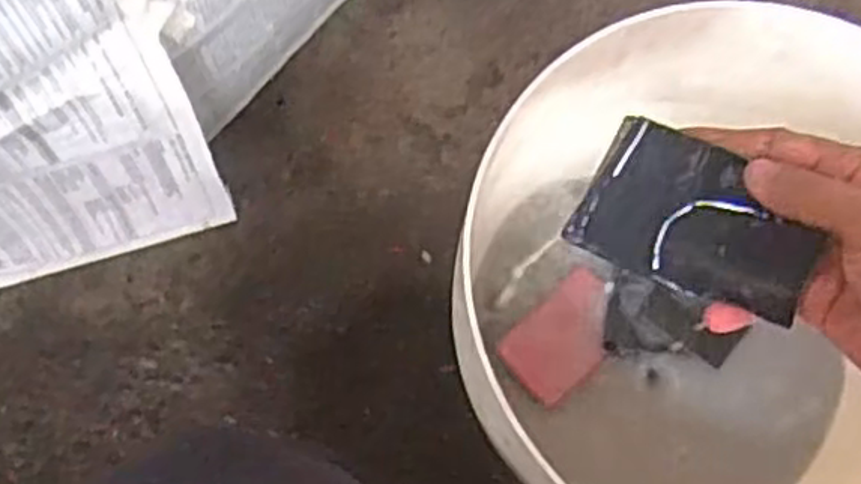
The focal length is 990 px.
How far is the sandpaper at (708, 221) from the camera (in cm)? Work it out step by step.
Edge pixels: (593, 176), (814, 270)
Physical span ≈ 11.2 cm
Span in pixels = sqrt((814 - 593)^2 + (270 - 176)^2) = 240 px
Depth = focal length * physical span / span in pixels = 990 * 11.2 / 240 = 46.2 cm
